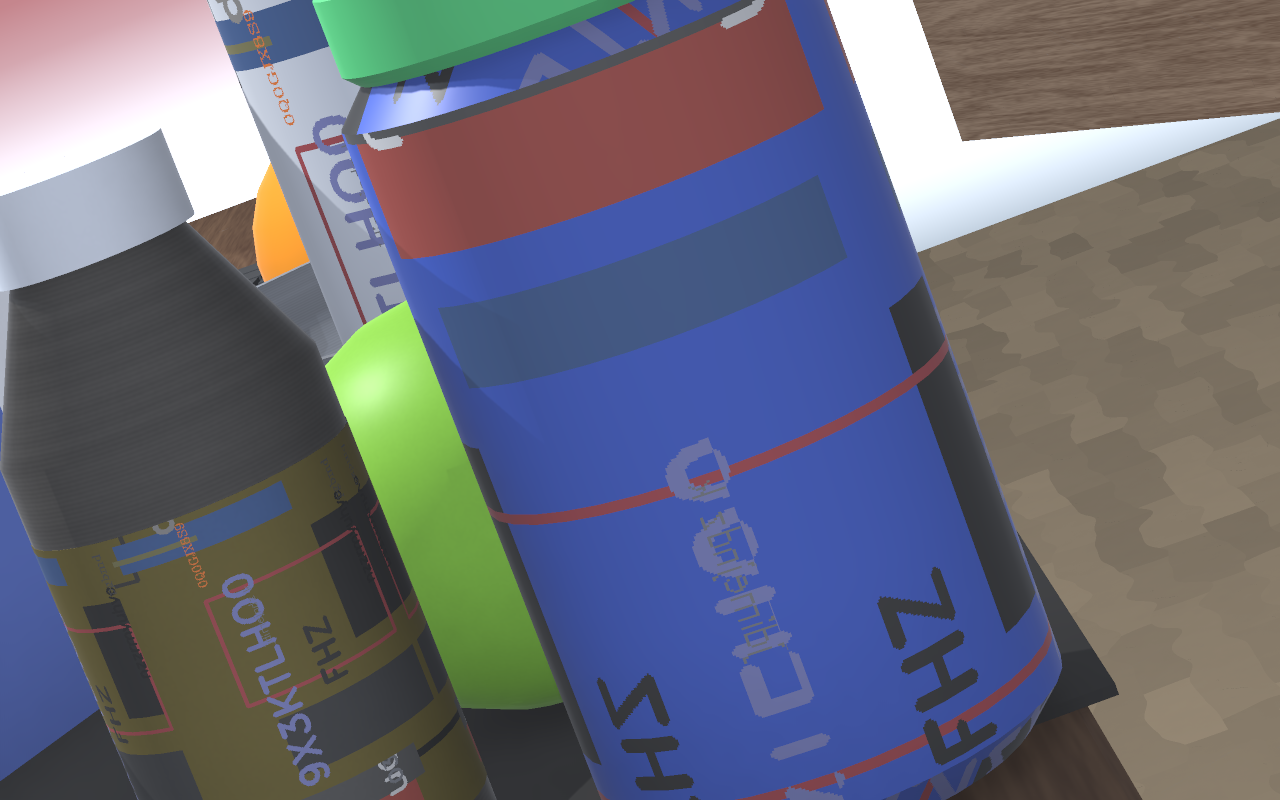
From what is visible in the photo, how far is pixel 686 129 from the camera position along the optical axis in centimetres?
44.1

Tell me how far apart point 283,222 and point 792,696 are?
0.481m

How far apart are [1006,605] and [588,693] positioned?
2.31 inches

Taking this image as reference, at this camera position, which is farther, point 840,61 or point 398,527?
point 398,527

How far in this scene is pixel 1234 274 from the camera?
4313 mm

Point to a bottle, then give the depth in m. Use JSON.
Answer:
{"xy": [207, 508], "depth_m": 0.468}

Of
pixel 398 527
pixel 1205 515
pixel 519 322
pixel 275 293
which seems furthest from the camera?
pixel 1205 515

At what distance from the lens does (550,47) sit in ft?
1.443

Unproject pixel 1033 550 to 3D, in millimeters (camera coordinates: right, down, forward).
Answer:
(400, 153, 3468)

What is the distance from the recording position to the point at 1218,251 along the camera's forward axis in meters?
4.471

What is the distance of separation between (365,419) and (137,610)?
0.087 meters

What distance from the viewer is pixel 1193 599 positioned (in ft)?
10.276

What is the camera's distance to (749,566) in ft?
1.479

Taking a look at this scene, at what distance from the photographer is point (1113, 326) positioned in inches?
168.50

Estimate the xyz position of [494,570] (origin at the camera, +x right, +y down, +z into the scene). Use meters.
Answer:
(-0.023, 0.027, 0.543)

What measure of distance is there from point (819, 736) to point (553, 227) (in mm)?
77

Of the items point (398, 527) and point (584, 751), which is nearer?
point (584, 751)

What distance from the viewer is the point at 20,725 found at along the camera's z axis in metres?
0.678
